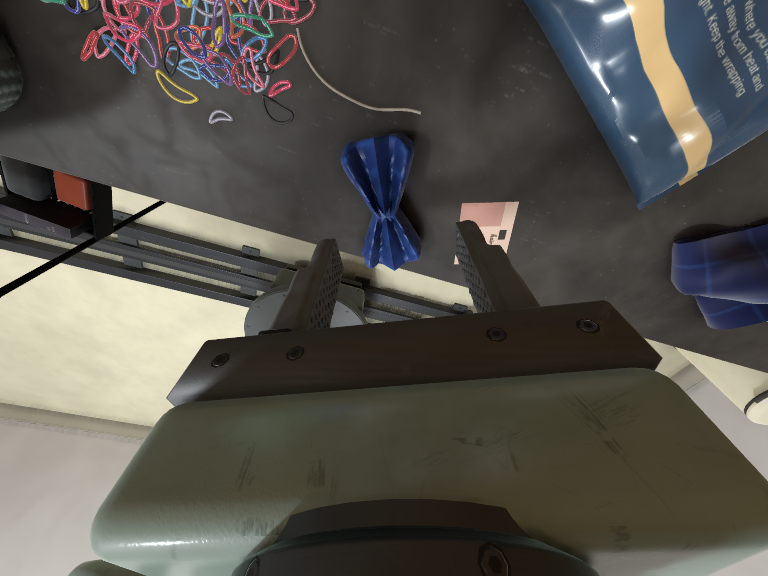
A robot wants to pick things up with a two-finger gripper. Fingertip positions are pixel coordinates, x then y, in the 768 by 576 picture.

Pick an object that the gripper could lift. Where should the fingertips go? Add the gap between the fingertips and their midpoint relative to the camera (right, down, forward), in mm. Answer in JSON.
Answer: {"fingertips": [[356, 208], [418, 200]], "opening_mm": 48, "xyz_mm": [2, -64, 223]}

